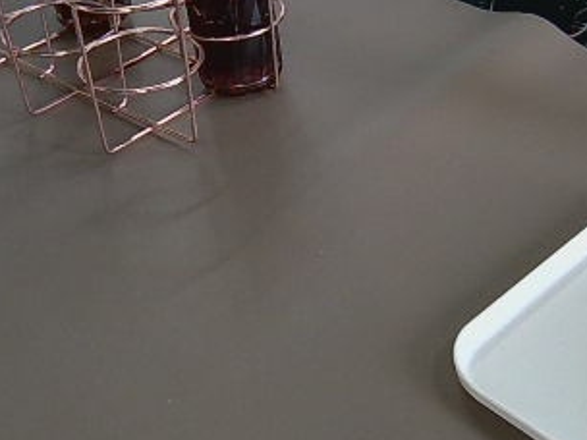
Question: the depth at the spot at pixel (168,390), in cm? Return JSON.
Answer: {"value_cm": 46.9}

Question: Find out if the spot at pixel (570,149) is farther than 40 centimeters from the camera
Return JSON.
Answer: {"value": true}

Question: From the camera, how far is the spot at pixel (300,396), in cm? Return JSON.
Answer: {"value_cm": 46.2}

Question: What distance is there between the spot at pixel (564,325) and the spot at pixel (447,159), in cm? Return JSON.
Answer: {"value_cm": 16.7}

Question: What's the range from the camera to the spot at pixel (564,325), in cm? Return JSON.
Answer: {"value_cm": 48.6}

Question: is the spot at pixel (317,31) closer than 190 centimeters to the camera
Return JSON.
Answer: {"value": true}

